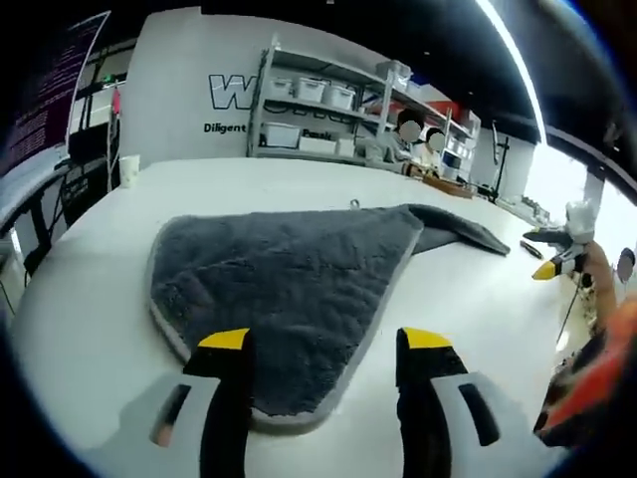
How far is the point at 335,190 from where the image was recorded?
0.567 metres

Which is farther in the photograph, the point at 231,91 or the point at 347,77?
the point at 347,77

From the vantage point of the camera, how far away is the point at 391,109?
9.535 feet

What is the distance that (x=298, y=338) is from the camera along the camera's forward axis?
0.450ft

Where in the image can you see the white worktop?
(100, 289)

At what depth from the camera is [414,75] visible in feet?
9.449

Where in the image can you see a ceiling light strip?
(517, 60)

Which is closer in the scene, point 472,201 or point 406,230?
point 406,230

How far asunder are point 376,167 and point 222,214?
1.414 metres

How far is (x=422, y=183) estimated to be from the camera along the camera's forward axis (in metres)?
1.149

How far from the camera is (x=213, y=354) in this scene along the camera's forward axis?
0.252 feet

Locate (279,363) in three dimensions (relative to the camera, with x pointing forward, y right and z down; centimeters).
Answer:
(11.6, -2.8, 8.0)

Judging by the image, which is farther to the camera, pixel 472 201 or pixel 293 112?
pixel 293 112

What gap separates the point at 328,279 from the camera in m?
0.197

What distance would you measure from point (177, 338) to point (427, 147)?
256.2 cm

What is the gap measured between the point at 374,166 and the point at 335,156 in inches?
40.77

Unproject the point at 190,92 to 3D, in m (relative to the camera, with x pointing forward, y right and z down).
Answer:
(1.640, -1.531, -1.696)

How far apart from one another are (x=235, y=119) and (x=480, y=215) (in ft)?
8.494

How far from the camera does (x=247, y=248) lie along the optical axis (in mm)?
221
